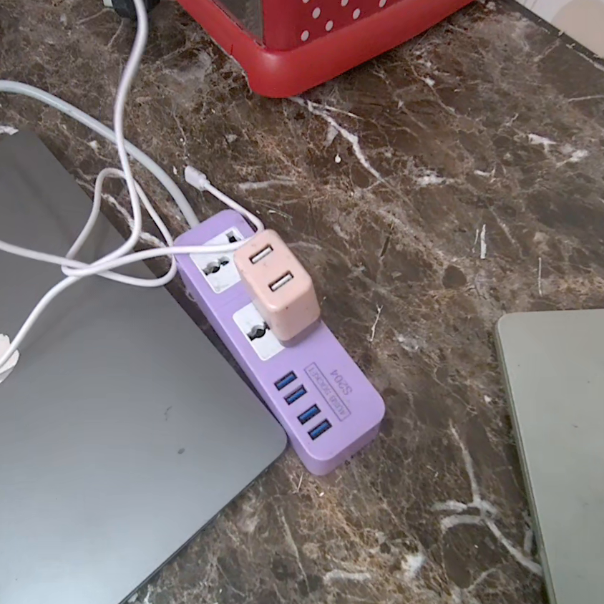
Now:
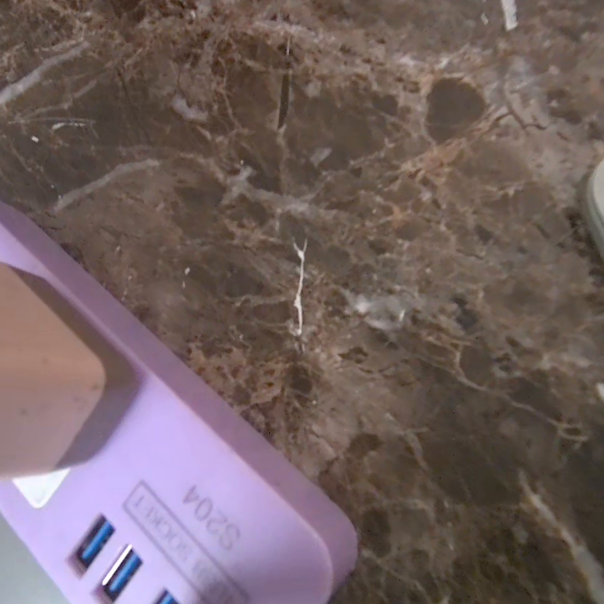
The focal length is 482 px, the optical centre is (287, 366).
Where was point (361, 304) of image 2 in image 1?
[400, 338]
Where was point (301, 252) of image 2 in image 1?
[379, 309]
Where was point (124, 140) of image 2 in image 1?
[305, 231]
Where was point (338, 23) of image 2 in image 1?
[415, 226]
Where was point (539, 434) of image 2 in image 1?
[460, 407]
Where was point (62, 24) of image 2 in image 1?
[285, 168]
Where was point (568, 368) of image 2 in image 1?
[475, 387]
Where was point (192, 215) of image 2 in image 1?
[332, 276]
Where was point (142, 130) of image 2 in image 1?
[315, 231]
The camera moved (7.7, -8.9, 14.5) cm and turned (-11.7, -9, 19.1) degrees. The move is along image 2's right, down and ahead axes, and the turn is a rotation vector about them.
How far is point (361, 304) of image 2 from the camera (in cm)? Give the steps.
Match in image 1: (400, 338)
Lens distortion: small
With the camera's turn undone = (400, 338) rotated by (11.7, 9, -19.1) degrees = (455, 181)
Disparity in y = 181 − 304 = -123 px
Pixels from centre = 181 − 366 = -185 px
Depth = (focal length × move down − pixels from centre × move ahead) ÷ disparity = (482 × (-8.9) − (-185) × 14.5) ÷ (-123) = (-4289.8 − (-2682.5)) ÷ (-123) = -1607.3 ÷ (-123) = 13.1 cm
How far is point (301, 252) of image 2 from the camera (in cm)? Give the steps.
Match in image 1: (379, 309)
Lens distortion: small, but non-square pixels can throw off triangulation
Depth by eye ≈ 13.7 cm
